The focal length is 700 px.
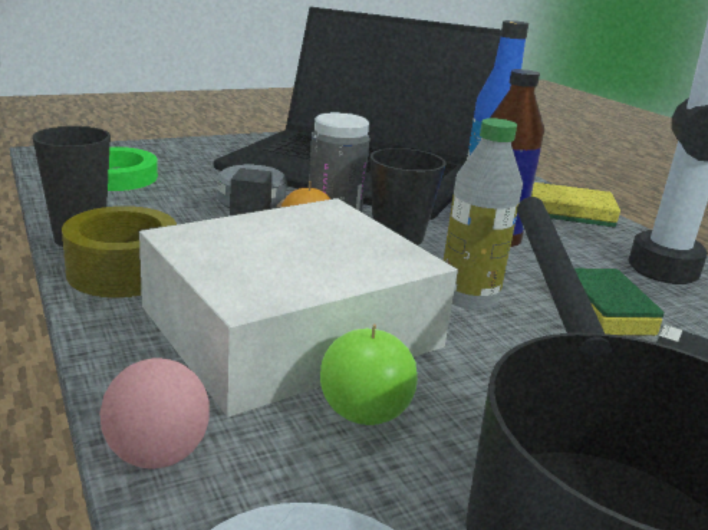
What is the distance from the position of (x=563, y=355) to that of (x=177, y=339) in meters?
0.287

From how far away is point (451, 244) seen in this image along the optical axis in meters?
0.653

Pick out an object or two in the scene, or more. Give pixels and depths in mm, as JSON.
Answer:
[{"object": "ball", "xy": [154, 412], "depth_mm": 402}, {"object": "box", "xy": [286, 295], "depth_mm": 501}, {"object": "sponge", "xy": [578, 204], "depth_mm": 887}]

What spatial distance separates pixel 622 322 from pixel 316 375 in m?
0.292

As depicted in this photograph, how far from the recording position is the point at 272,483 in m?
0.436

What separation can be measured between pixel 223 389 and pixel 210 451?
0.045 meters

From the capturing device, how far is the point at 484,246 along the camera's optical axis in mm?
635

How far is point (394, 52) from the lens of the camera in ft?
3.491

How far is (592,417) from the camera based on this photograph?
0.474m

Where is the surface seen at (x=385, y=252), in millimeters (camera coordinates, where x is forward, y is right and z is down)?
(584, 26, -11)

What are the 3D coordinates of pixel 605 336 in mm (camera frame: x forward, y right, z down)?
(449, 156, 44)

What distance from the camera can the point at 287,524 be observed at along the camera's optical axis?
0.384m

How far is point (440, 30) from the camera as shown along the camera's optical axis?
103.7 cm

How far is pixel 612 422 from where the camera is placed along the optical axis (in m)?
0.473
